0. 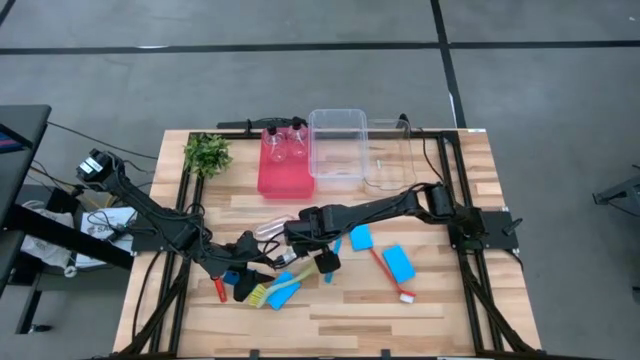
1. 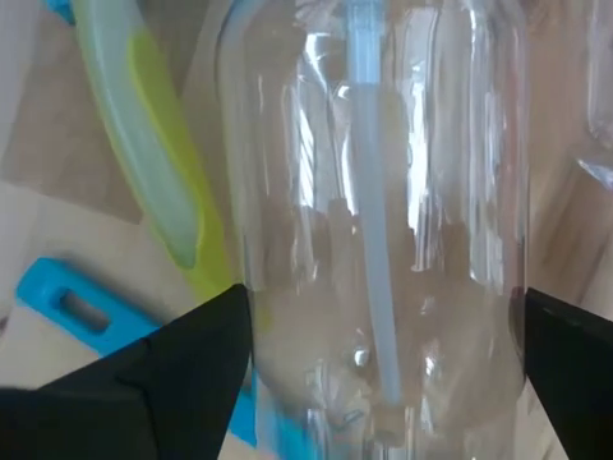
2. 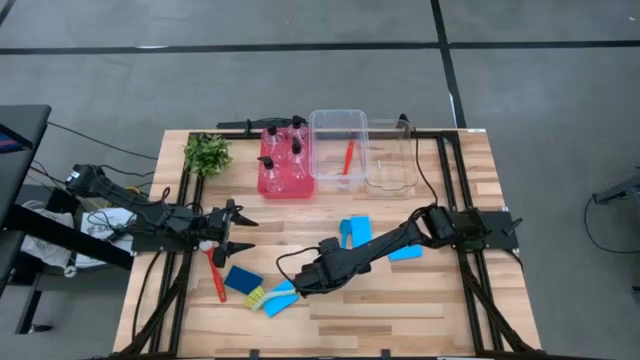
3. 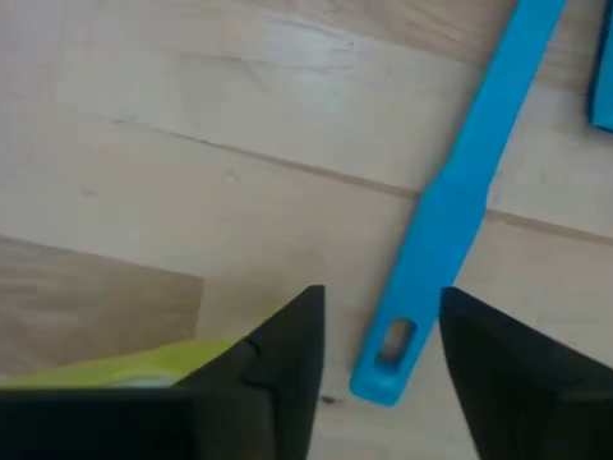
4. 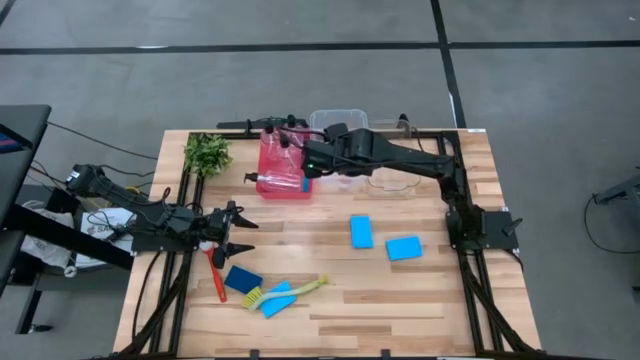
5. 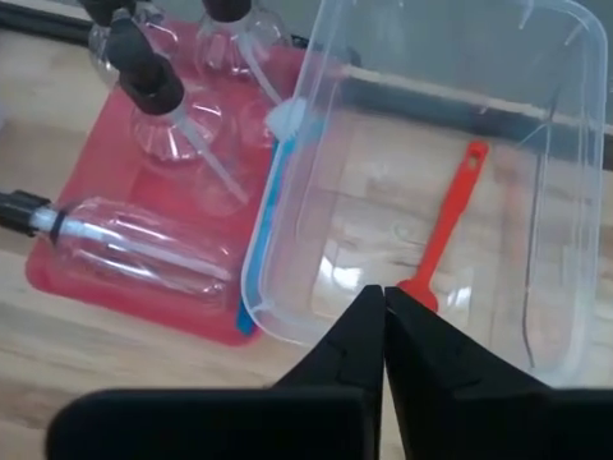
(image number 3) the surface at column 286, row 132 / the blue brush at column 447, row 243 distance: 0.07 metres
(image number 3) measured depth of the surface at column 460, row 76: 0.14 metres
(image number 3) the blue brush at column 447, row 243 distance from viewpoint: 0.14 metres
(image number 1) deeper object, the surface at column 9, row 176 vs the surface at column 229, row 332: the surface at column 9, row 176
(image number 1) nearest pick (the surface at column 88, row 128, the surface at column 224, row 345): the surface at column 224, row 345
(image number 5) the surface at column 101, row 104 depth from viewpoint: 0.46 metres
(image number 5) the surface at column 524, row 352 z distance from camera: 0.35 metres
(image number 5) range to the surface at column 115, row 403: 0.04 metres
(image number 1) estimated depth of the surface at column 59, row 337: 0.16 metres
